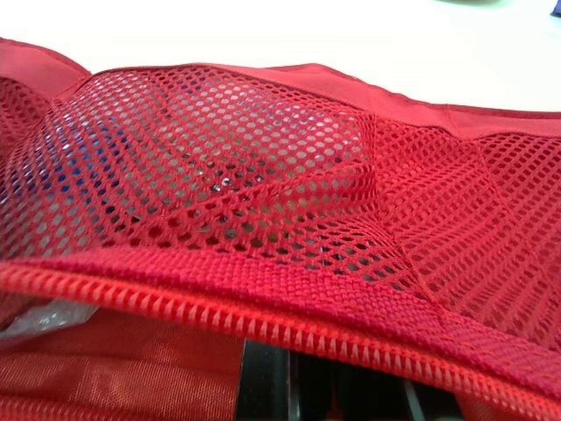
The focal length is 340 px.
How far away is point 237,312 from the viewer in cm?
6.3

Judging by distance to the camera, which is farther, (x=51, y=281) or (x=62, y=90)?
(x=62, y=90)

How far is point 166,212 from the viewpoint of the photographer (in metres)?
0.080

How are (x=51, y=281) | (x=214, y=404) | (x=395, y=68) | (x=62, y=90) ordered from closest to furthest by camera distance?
(x=51, y=281), (x=214, y=404), (x=62, y=90), (x=395, y=68)

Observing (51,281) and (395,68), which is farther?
(395,68)

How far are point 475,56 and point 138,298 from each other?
0.243 meters

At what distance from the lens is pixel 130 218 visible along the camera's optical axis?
7.9 cm

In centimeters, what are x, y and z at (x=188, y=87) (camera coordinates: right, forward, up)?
(-3.2, 11.6, 4.2)

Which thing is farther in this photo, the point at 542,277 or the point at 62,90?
the point at 62,90

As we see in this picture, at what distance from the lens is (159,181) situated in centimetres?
8.6

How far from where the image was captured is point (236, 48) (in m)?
0.205

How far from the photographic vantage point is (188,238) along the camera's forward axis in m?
0.078

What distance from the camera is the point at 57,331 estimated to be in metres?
0.091

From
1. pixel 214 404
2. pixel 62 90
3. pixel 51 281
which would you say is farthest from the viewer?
pixel 62 90

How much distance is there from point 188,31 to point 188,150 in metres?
0.163

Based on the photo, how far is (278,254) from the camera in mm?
75

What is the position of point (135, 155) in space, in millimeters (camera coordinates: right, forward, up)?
(-40, 93, 15)

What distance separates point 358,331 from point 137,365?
6.2 centimetres

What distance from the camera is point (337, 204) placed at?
94 mm

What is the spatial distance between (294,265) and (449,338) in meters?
0.035

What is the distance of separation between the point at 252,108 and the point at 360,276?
0.065 m

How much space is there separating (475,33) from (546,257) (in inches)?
8.50

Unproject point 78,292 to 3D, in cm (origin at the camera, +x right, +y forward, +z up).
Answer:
(-3.9, 6.5, -1.6)
